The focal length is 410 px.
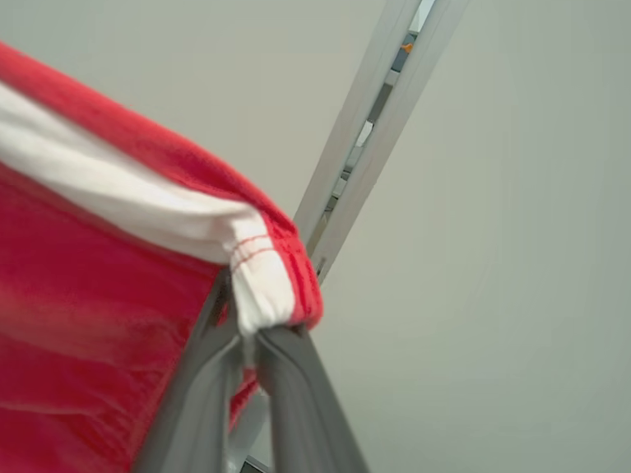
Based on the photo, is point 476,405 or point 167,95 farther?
point 476,405

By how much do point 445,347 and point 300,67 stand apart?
43.3 cm

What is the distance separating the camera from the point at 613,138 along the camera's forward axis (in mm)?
520

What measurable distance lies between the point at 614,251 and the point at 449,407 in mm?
297

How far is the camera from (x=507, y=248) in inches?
22.36

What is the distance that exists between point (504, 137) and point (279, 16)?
312mm

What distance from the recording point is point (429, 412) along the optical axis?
64.6 centimetres

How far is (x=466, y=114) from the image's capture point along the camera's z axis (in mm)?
530

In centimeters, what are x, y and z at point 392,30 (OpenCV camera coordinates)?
(9.0, -24.6, 51.0)

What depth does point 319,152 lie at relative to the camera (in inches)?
22.10

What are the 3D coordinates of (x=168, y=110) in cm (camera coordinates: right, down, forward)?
(-20.9, -18.2, 55.7)

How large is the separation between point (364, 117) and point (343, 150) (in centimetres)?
4.9

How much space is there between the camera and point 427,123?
0.537 meters

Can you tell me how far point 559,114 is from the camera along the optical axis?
52.0 centimetres

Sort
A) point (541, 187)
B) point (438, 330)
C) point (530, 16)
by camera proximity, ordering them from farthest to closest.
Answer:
point (438, 330)
point (541, 187)
point (530, 16)

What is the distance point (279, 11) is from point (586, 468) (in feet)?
2.490

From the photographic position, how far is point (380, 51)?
1.700ft

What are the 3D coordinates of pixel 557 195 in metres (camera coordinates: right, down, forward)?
(0.285, -0.049, 0.544)

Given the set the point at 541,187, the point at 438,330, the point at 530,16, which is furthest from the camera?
the point at 438,330

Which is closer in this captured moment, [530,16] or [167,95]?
[530,16]

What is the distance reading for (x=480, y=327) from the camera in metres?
0.600

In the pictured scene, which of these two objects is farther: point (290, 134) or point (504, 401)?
point (504, 401)

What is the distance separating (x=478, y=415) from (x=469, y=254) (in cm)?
24.8
